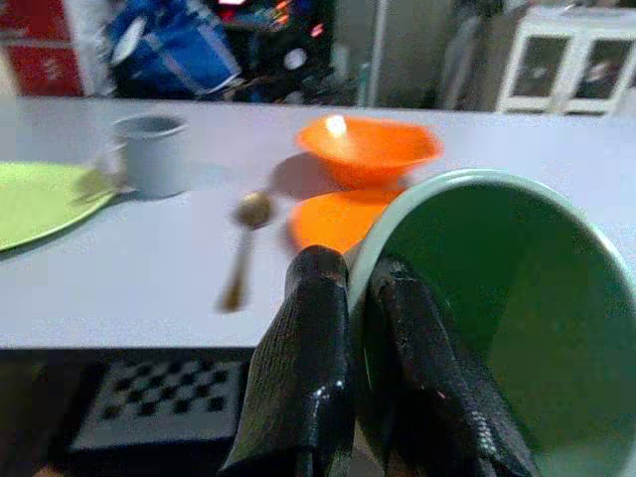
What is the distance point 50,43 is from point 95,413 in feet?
2.450

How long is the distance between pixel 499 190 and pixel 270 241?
0.992ft

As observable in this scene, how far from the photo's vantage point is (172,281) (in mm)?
331

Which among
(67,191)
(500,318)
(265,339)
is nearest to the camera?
(265,339)

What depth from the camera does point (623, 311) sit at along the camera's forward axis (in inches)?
3.86

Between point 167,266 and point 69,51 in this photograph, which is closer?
point 167,266

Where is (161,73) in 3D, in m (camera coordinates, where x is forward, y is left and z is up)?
(0.899, 0.352, 0.359)

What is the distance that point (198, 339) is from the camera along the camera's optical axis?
0.277 meters

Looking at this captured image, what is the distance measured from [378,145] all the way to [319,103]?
49.1 centimetres

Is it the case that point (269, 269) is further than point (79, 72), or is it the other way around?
point (79, 72)

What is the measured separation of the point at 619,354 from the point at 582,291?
1.7 centimetres

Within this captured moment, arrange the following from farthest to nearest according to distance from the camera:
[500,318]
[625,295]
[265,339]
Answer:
[500,318] → [625,295] → [265,339]

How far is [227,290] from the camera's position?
32.4 cm

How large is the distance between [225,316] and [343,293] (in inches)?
9.56

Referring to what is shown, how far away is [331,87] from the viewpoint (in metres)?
1.007

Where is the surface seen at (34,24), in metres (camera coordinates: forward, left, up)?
(0.813, 0.575, 0.422)

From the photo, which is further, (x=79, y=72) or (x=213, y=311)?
(x=79, y=72)

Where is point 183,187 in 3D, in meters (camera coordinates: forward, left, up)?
(0.468, 0.157, 0.053)

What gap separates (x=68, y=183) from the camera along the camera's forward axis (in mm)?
452

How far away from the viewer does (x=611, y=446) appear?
9.4 cm

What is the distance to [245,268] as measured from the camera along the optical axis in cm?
34.9

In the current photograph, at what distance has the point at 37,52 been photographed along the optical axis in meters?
0.834

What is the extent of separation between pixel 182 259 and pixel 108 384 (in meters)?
0.578
